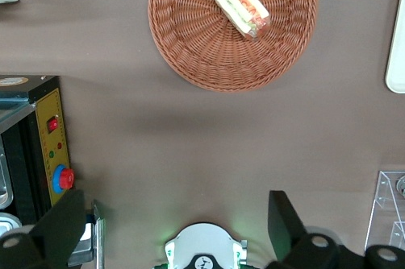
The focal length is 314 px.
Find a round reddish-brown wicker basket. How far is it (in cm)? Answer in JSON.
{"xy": [184, 39], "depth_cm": 60.4}
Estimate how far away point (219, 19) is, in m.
0.59
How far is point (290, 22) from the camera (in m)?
0.58
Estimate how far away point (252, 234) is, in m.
0.76
